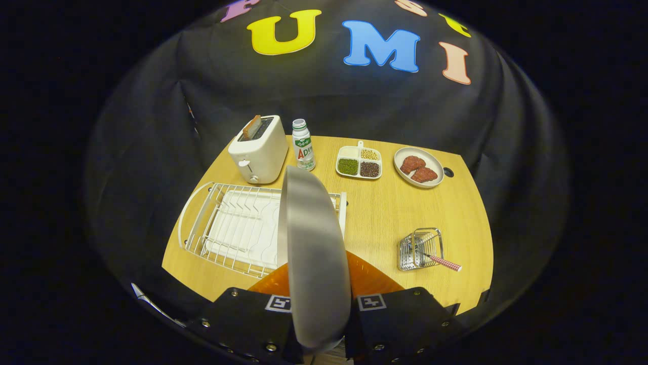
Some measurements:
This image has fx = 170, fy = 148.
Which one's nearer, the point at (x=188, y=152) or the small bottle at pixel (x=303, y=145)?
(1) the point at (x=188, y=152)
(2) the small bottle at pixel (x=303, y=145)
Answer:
2
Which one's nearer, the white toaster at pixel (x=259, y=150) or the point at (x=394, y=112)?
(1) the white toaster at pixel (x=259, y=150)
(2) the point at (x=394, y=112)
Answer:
1
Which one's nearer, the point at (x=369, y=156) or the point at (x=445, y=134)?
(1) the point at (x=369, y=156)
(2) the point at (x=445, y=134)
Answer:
1
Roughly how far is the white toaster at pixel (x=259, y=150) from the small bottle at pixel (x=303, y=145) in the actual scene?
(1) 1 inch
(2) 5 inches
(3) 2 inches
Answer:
2
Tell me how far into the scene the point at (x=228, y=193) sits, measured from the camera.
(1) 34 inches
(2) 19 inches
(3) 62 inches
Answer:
2
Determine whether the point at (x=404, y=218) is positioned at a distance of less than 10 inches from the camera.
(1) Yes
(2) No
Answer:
2
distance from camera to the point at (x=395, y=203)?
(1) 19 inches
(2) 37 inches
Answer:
1
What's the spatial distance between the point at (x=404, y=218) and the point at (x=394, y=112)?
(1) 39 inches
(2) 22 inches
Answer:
2
